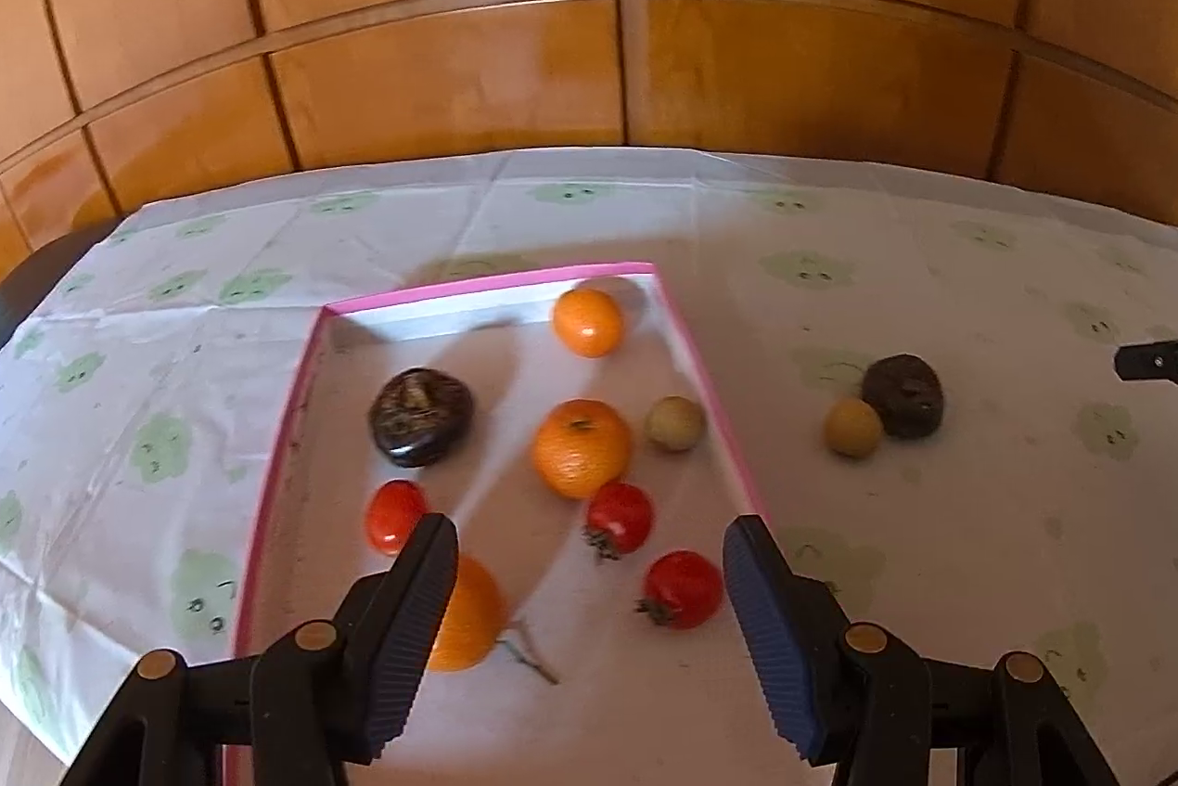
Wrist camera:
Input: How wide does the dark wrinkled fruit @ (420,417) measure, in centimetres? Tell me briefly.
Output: In reality, the dark wrinkled fruit @ (420,417) is 4.7 cm wide.
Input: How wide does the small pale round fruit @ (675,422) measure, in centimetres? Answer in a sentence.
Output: In reality, the small pale round fruit @ (675,422) is 2.6 cm wide.
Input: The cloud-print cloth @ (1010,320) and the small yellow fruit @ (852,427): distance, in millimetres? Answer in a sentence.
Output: Measured point to point, the cloud-print cloth @ (1010,320) and the small yellow fruit @ (852,427) are 193 mm apart.
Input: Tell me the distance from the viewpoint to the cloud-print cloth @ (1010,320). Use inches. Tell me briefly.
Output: The cloud-print cloth @ (1010,320) sits 12.0 in from the camera.
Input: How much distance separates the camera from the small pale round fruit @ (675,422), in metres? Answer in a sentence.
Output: From the lens, the small pale round fruit @ (675,422) is about 0.231 m away.
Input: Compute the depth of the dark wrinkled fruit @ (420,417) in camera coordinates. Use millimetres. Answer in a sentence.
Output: The dark wrinkled fruit @ (420,417) lies at roughly 232 mm from the camera.
